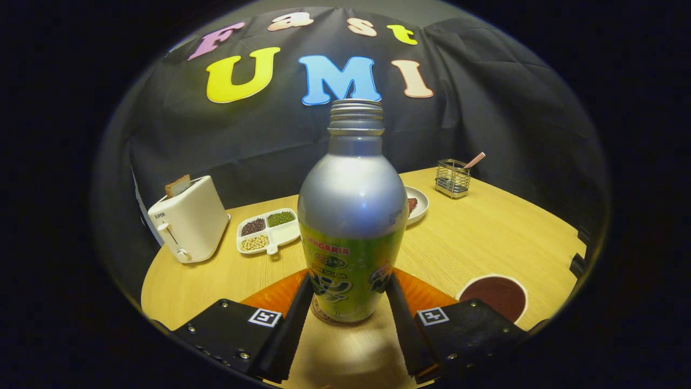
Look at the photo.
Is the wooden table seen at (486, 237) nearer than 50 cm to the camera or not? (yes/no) Yes.
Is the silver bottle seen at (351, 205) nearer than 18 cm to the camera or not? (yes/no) Yes.
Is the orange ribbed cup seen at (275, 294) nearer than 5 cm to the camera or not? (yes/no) No.
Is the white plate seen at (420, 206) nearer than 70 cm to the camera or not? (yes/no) Yes.
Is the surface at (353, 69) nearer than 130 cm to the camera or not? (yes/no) Yes.
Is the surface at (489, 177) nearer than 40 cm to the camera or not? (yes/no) No.
